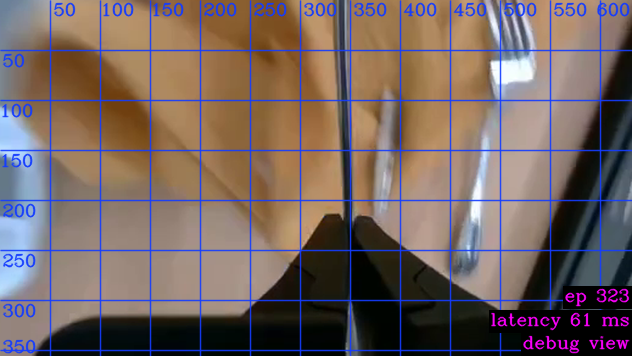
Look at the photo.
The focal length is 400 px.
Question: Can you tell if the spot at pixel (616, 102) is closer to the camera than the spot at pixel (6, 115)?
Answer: Nope

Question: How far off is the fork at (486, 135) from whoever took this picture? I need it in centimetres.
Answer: 25.4 centimetres

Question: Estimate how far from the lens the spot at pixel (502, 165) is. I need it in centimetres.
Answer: 26.5 centimetres

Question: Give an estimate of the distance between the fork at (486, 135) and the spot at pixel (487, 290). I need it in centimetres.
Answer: 11.0 centimetres

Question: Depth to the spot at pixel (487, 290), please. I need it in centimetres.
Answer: 28.3 centimetres

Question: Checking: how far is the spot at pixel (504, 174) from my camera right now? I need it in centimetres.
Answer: 26.7 centimetres

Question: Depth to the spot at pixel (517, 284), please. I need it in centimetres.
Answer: 28.8 centimetres

